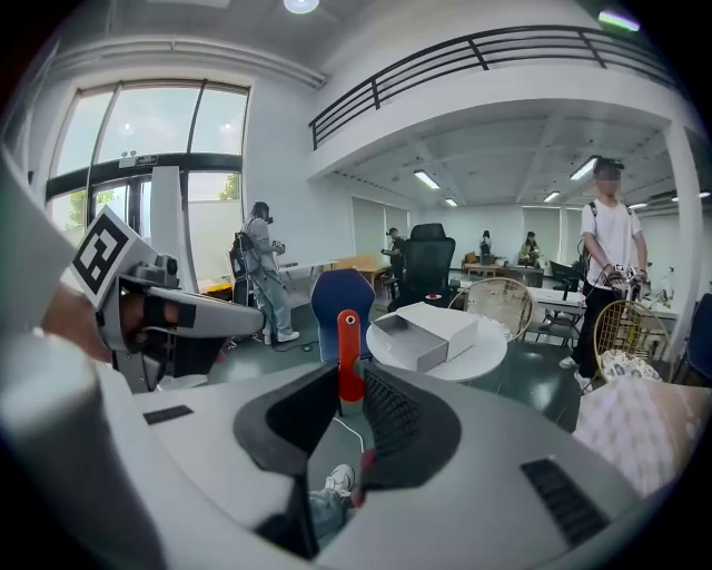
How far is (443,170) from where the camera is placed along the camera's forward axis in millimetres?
3076

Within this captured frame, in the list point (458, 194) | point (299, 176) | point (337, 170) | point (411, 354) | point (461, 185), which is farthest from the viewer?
point (458, 194)

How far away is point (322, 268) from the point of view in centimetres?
309.3

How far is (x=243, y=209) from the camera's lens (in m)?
2.407

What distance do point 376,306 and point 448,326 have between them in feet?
8.728

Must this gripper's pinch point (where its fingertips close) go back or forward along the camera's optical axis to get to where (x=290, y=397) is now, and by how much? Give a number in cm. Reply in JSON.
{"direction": "back", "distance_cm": 4.5}

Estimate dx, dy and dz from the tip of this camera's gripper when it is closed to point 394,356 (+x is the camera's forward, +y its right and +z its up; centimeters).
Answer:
(34.2, 12.3, -16.5)

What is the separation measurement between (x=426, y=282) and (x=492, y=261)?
5072mm

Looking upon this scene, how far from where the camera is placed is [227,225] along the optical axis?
2.368 m

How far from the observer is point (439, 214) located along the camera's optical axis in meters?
5.344

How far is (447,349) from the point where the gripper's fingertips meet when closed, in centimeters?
39.5

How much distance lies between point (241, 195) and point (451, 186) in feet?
16.473

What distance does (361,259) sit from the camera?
399.2cm

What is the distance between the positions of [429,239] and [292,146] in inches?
121.12

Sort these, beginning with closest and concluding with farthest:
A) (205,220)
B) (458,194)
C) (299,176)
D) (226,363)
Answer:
1. (226,363)
2. (205,220)
3. (299,176)
4. (458,194)

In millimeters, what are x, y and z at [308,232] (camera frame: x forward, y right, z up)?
(3123, -880, 946)

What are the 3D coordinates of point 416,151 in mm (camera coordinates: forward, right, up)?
(2250, 1026, 2111)

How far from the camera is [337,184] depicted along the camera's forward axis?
11.282 feet

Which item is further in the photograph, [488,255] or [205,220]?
[488,255]

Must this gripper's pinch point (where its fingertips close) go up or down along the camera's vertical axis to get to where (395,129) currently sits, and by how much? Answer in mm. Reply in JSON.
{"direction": "up", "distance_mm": 1874}

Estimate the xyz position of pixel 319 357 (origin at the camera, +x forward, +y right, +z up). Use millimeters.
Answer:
(1512, -329, -744)

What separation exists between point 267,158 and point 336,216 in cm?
178.9

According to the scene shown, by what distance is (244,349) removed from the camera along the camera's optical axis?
1573mm

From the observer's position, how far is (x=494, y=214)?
4.169 meters

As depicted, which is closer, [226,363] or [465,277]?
[226,363]

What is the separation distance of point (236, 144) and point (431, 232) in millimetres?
3405
